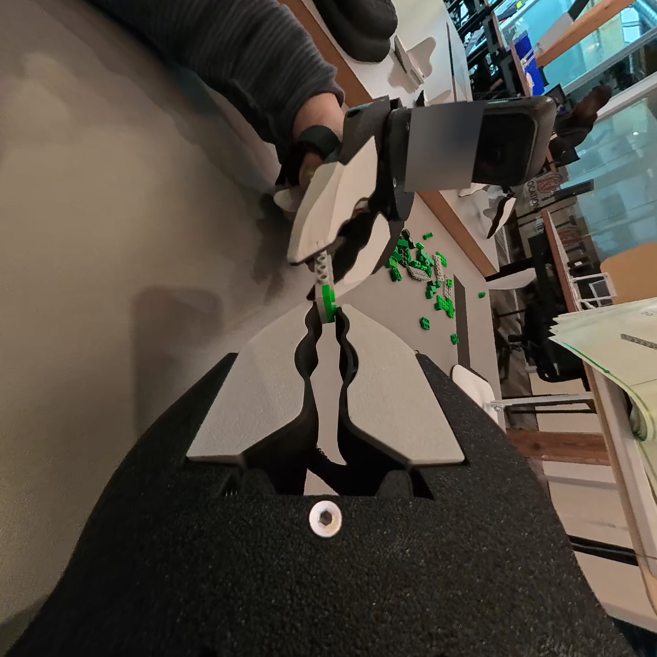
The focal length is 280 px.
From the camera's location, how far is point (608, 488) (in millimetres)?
2599

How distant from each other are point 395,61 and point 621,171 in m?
5.165

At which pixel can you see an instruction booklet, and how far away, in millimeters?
(622, 355), 301 millimeters

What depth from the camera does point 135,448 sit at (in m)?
0.065

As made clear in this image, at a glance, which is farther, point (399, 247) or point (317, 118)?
point (399, 247)

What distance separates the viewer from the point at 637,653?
2.221m

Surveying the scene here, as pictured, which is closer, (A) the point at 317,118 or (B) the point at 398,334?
(A) the point at 317,118

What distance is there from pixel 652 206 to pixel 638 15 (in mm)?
3558

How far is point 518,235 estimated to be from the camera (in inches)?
176.50

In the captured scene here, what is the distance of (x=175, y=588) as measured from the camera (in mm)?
41

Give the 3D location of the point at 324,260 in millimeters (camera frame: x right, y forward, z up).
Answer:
(-2, 135, 33)

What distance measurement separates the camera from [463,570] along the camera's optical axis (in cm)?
4.3

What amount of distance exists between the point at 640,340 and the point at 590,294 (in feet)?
5.872

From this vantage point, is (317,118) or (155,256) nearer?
(155,256)

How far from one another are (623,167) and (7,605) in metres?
5.809

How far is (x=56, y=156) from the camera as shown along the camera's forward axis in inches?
5.87

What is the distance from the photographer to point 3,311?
12.3cm

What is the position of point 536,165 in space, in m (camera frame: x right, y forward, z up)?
(0.125, 0.166, 0.098)
